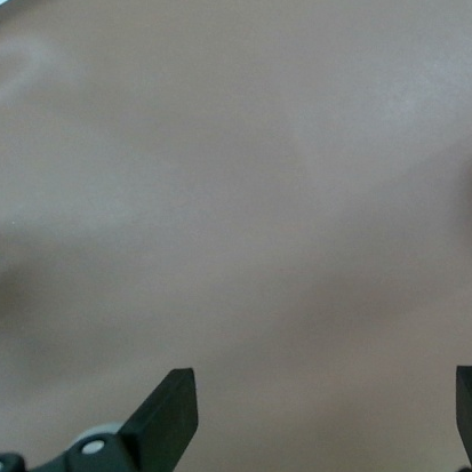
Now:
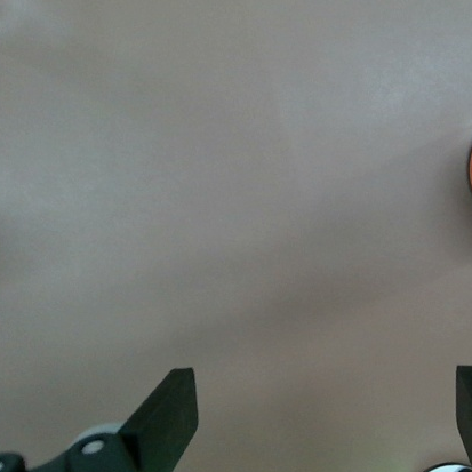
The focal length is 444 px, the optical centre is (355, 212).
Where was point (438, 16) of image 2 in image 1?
[444, 19]
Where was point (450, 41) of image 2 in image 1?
[459, 42]
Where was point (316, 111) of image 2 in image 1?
[328, 126]
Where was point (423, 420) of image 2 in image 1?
hidden
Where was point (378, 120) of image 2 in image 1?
[393, 129]
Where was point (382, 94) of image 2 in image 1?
[394, 103]
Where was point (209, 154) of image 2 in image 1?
[227, 180]
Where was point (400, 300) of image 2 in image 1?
[431, 310]
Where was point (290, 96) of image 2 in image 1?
[302, 114]
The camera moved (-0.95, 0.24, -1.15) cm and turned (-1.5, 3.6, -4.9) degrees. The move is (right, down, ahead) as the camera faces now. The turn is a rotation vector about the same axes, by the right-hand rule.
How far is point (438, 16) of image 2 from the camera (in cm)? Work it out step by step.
Same point in image 1: (444, 19)
Lens distortion: small
With the camera's turn undone = (444, 19) rotated by (1.5, -3.6, 4.9) degrees = (433, 15)
Parallax in x = 433 − 438 = -5 px, too small to triangulate
Depth by eye ≈ 62.3 cm
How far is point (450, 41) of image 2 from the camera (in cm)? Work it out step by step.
Same point in image 1: (459, 42)
Lens distortion: small
With the camera's turn undone = (459, 42) rotated by (1.5, -3.6, 4.9) degrees = (445, 39)
Parallax in x = 445 − 450 = -5 px, too small to triangulate
Depth by eye ≈ 62.9 cm
